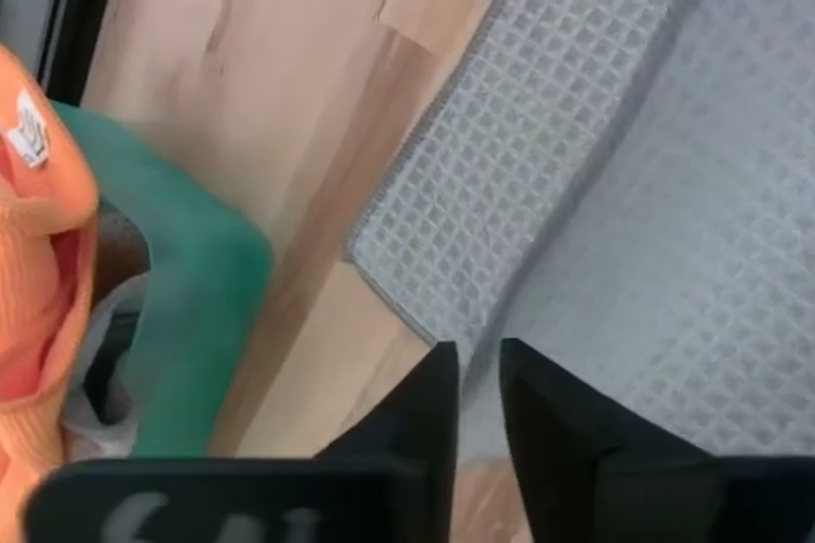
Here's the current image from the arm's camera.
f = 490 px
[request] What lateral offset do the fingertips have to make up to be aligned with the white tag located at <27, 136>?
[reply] Roughly 174 mm to the left for the white tag located at <27, 136>.
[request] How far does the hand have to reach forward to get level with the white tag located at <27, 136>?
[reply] I'd say 107 mm.
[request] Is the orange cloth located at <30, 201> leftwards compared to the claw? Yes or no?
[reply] Yes.
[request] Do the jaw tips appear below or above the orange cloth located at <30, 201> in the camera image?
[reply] In the camera image, the jaw tips are below the orange cloth located at <30, 201>.
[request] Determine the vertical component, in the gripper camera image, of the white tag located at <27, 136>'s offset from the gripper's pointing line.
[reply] 42 mm up in the tool frame.
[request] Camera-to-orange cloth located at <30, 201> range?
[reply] 164 mm, roughly.
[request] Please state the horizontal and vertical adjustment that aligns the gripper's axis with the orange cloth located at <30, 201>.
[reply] The alignment correction needed for the orange cloth located at <30, 201> in the end effector's frame is 146 mm to the left and 23 mm up.
